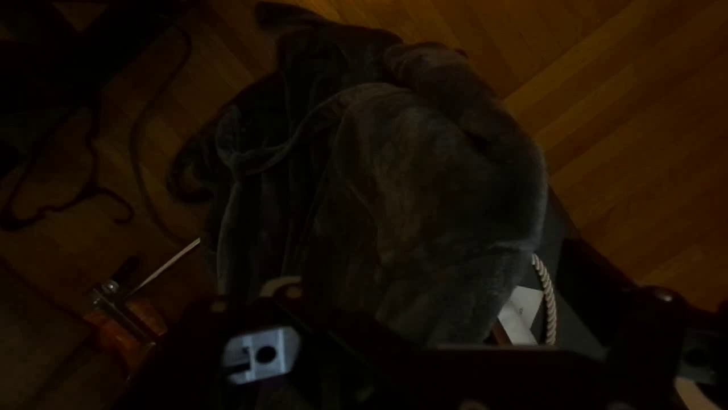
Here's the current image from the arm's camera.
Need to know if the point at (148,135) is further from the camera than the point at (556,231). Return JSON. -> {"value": true}
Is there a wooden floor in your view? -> Yes, a wooden floor is visible around the fabric.
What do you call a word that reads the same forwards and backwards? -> A word that reads the same in both directions is called a palindrome.
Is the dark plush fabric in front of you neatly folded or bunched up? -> Bunched up
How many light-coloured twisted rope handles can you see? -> I can see one light-coloured twisted rope handle.
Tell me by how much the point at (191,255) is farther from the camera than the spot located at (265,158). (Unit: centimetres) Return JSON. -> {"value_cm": 28.9}
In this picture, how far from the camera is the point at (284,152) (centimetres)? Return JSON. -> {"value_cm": 73.5}
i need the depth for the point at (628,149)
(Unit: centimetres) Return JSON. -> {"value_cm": 105.3}
